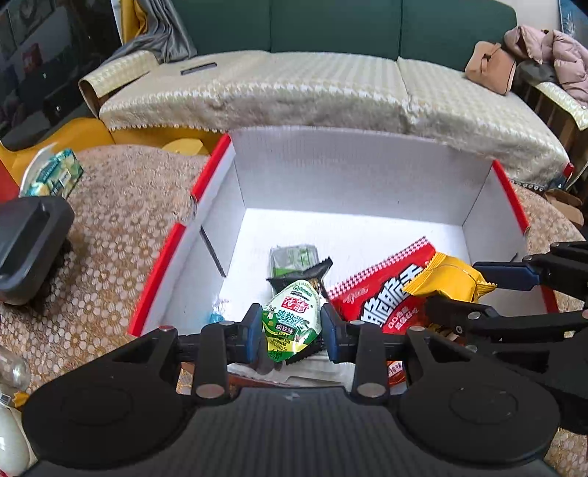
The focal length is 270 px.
<question>Distance to the dark green pack @ 294,259 exceeds distance to the green egg packet @ 290,323 by how much?</question>
<answer>4.6 inches</answer>
<question>Along the viewing direction, how far away is the white box @ 353,173?</question>
<answer>10.5 inches</answer>
<question>Say how far the white box @ 353,173 is from the dark green pack @ 294,259.</question>
<answer>4.1 inches</answer>
<question>Let me know the depth of the spot at pixel 167,337.</question>
<answer>3.4 inches</answer>
<question>need distance the spot at pixel 167,337 to the red crisp bag @ 386,294</question>
<answer>6.2 inches</answer>
<question>How far back from the lens is the red crisp bag @ 386,294?</question>
<answer>7.7 inches</answer>
<question>Which is nearest the camera out of the spot at pixel 328,327 and the spot at pixel 354,73?</question>
<answer>the spot at pixel 328,327</answer>
<question>Compared with the spot at pixel 90,330, is the spot at pixel 76,143 closer to the camera?</question>
<answer>nope</answer>
